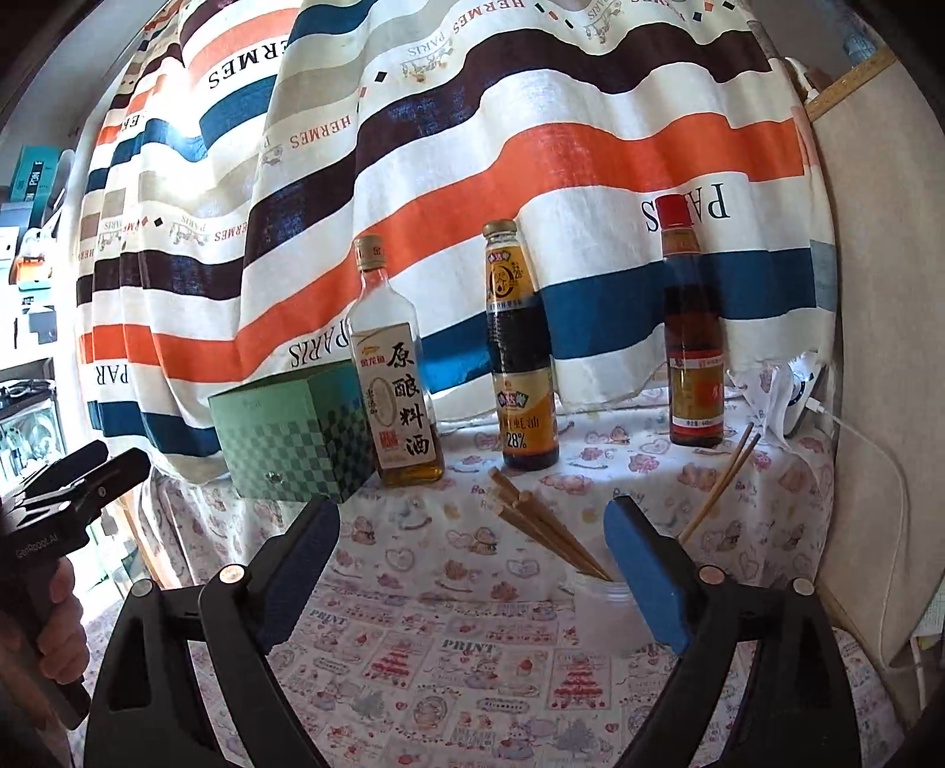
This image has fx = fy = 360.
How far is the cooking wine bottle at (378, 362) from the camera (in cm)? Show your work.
Physical size ≈ 6.1 cm
Endpoints: (356, 367), (417, 356)
Apparent size = √((417 - 356)² + (367 - 356)²) = 62 px
Depth = focal length · physical size / apparent size = 360 · 6.1 / 62 = 35.4 cm
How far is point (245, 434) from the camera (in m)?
0.347
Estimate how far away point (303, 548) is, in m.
0.082
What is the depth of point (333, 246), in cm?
40.5
